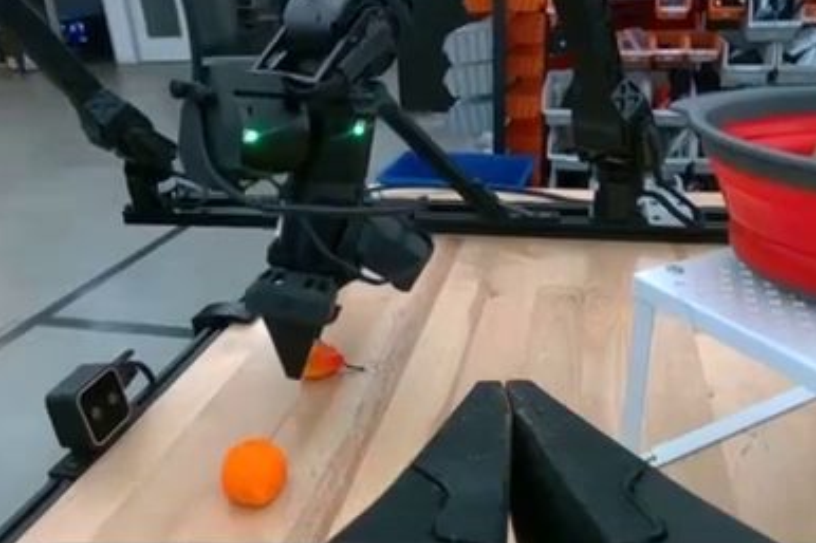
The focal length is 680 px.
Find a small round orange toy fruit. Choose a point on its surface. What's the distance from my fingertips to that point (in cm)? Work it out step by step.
Where the fingertips would meet: pixel (500, 406), depth ≈ 10.9 cm
Small round orange toy fruit: pixel (254, 459), depth ≈ 42.1 cm
Ahead = object depth − fingertip depth = 42.1 − 10.9 = 31.2 cm
Right of the fingertips ≈ -12.2 cm
Down from the fingertips ≈ 8.6 cm
Total distance = √(ahead² + right² + down²) = √(31.2² + (-12.2)² + 8.6²) = 34.6 cm
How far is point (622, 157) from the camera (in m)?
0.754
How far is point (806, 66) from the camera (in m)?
2.045
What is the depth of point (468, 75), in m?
2.769
